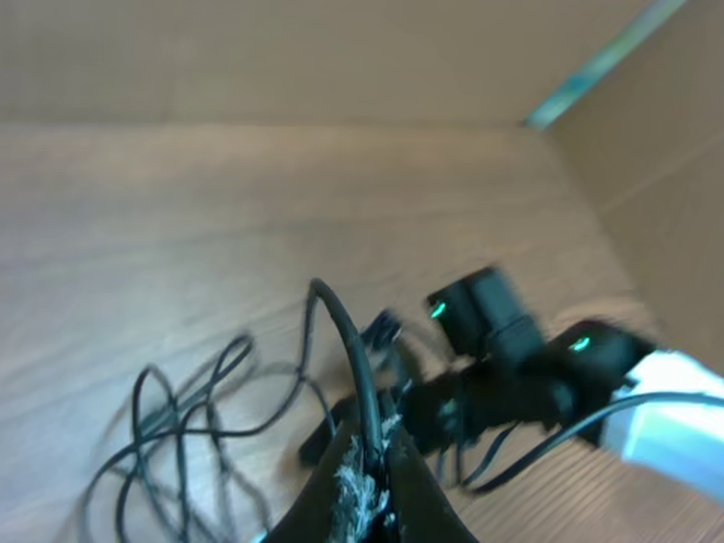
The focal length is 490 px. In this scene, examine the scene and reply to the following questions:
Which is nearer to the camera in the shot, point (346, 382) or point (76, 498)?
point (76, 498)

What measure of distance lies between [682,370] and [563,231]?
1.945 feet

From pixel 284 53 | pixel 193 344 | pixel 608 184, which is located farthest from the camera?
pixel 608 184

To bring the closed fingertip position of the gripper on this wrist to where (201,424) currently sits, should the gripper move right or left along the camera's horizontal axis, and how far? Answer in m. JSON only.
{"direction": "left", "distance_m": 0.153}

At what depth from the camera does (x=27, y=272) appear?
45.8 cm

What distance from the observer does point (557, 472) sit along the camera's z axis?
625 millimetres

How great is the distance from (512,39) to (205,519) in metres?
0.721

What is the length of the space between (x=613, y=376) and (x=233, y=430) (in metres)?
0.343

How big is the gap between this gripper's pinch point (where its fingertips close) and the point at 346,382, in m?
0.465

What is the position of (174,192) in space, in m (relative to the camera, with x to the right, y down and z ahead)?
(-0.212, -0.089, 0.561)

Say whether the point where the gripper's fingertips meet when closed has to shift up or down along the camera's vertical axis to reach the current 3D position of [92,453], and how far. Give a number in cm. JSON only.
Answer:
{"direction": "down", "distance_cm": 12.0}

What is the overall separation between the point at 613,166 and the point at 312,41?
2.048 feet

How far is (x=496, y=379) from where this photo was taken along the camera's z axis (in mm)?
378

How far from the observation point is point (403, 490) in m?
0.065

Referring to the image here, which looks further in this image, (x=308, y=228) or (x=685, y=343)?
(x=685, y=343)

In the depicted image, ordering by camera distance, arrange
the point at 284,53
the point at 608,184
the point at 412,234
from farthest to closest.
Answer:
the point at 608,184, the point at 412,234, the point at 284,53

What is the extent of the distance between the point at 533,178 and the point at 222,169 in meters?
0.571

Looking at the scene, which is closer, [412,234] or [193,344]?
[193,344]

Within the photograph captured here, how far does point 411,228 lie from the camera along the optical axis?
0.701 metres

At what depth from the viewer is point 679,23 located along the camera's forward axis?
77.0 cm

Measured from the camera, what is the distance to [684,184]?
801 millimetres

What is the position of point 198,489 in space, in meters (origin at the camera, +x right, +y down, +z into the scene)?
(-0.146, 0.195, 0.441)

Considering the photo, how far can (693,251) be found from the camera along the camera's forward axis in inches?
31.70

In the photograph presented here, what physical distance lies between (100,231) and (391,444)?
507 millimetres

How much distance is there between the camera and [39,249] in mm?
471

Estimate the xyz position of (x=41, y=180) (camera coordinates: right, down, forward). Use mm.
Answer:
(-322, -92, 500)

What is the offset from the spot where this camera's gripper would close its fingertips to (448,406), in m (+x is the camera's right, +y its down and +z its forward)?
(0.069, 0.077, 0.305)
